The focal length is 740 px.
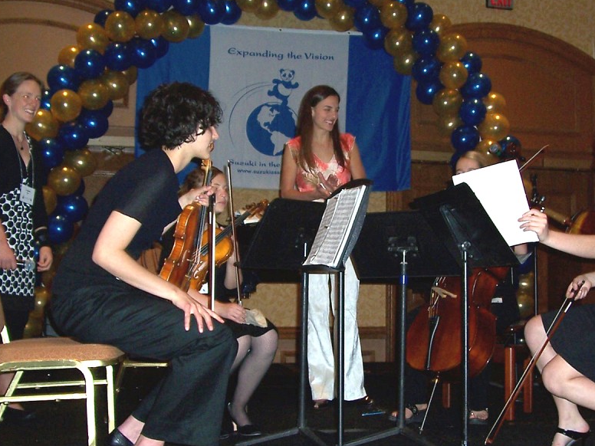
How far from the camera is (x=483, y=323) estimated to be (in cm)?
300

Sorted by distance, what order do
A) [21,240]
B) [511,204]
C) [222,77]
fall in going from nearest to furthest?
[511,204], [21,240], [222,77]

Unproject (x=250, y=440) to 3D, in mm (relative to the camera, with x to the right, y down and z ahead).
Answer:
(-186, 868, 2991)

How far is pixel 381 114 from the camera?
19.8ft

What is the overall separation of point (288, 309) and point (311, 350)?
2.28 m

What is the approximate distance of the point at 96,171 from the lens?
19.7 ft

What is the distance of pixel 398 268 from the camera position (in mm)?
2721

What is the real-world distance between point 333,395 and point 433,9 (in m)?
3.89

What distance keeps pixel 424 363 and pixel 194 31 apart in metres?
3.32

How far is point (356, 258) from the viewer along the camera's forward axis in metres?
2.81

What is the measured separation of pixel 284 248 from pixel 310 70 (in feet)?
11.7

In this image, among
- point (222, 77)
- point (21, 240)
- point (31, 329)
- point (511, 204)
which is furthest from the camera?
point (222, 77)

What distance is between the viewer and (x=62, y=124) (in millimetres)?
5073

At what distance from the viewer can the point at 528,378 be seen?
3.68 metres

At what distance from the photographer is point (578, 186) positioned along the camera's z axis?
666 centimetres

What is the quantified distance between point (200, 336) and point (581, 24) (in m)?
5.70

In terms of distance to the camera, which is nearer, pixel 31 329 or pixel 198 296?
pixel 198 296

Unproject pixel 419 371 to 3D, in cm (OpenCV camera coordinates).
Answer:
(59, 72, 359)

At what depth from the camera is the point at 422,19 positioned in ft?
17.4

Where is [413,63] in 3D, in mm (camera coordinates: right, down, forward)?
(881, -1211, 5583)

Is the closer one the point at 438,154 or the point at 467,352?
the point at 467,352

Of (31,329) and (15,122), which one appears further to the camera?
(31,329)

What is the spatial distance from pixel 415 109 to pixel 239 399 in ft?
12.2
